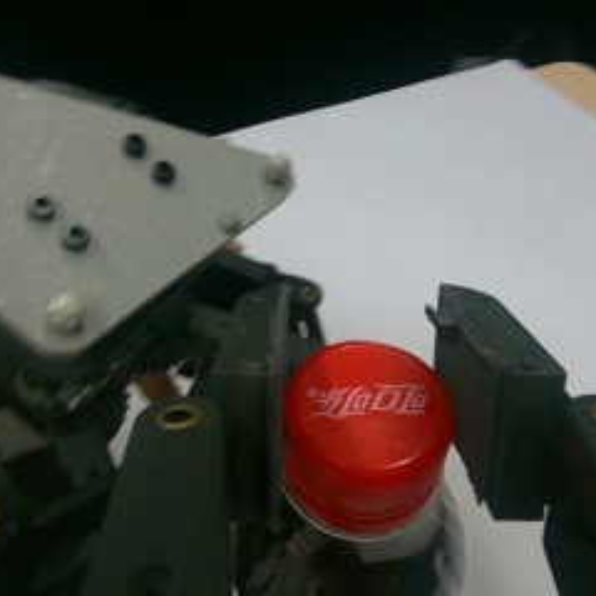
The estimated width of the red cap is 0.028 m.
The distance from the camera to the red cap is 0.098 m.
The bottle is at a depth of 0.104 m.
